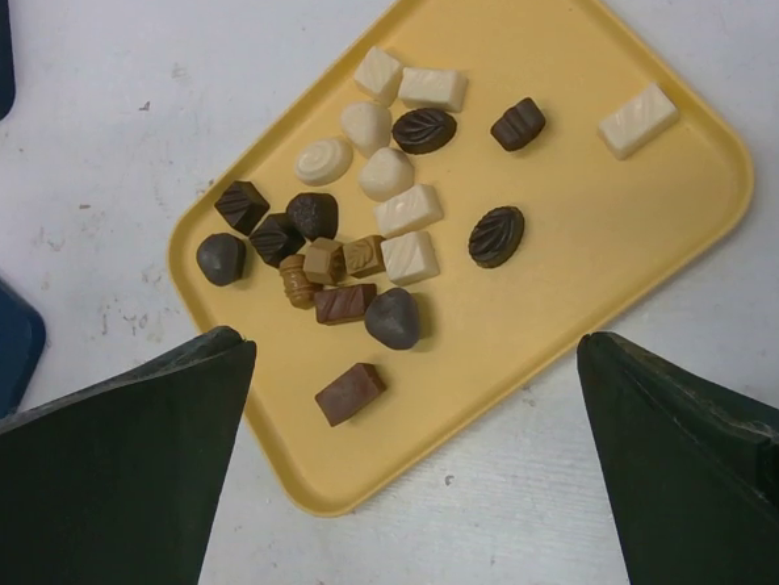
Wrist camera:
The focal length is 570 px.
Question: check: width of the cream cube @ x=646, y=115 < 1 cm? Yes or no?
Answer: no

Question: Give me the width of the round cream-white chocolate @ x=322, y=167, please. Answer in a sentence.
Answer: The width of the round cream-white chocolate @ x=322, y=167 is 3.6 cm.

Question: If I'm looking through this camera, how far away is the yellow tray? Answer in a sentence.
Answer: The z-distance from the camera to the yellow tray is 32.2 cm.

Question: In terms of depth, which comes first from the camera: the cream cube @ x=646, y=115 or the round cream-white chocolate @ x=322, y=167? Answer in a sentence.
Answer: Between the cream cube @ x=646, y=115 and the round cream-white chocolate @ x=322, y=167, the lens is nearest to the cream cube.

